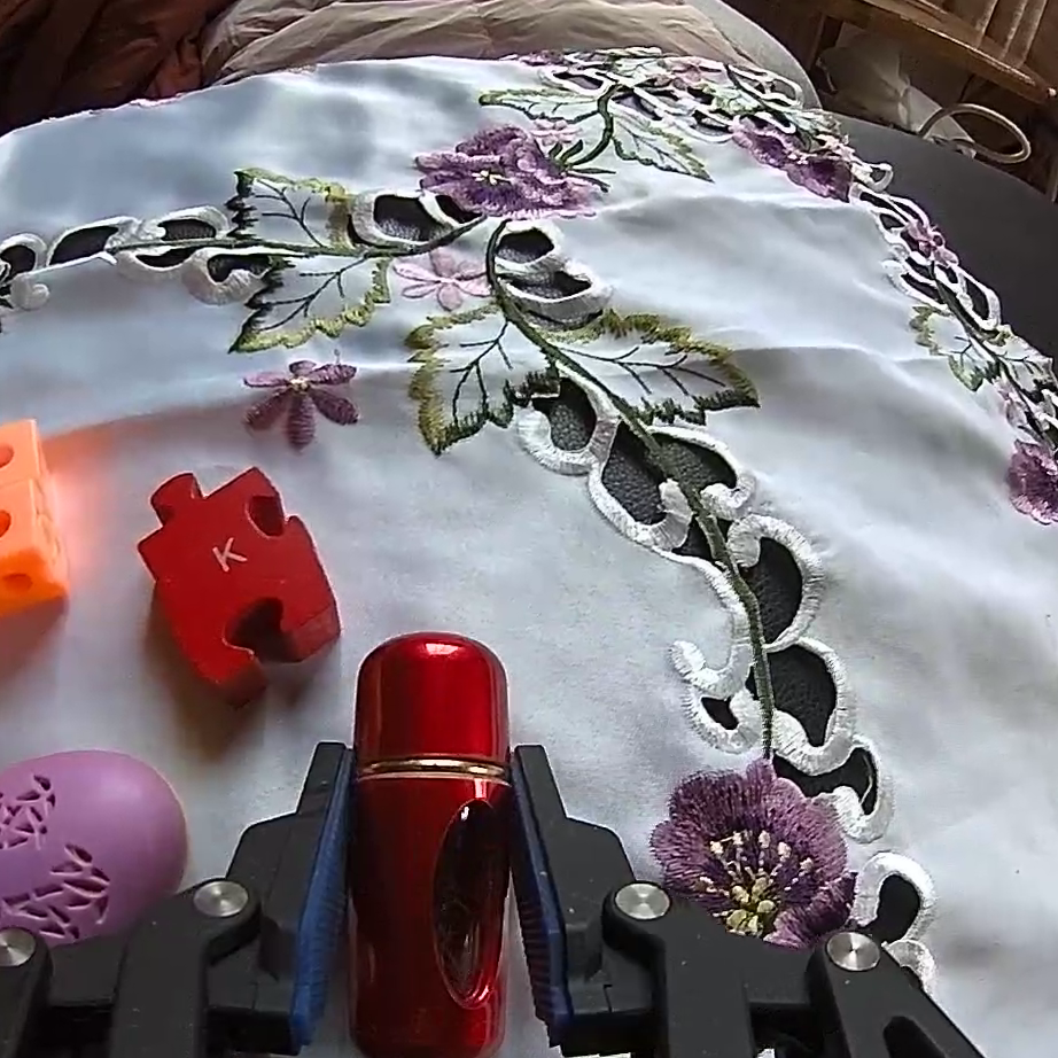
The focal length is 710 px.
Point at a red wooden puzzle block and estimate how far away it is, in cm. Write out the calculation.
Location: (243, 588)
Opposite edges: (162, 613), (310, 539)
Size in pixels = √((310 − 162)² + (613 − 539)²) = 165 px
True size ≈ 3.2 cm
Distance from the camera = focal length × true size ÷ size in pixels = 710 × 3.2 ÷ 165 = 13.8 cm
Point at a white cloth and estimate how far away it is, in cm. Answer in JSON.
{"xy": [982, 666], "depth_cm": 13.9}
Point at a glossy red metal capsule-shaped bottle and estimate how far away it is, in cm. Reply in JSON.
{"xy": [428, 852], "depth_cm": 9.8}
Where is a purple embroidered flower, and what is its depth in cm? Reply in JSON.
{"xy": [747, 847], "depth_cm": 12.1}
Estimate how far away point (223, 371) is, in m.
0.17
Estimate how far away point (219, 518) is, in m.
0.14
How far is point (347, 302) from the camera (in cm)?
18.4
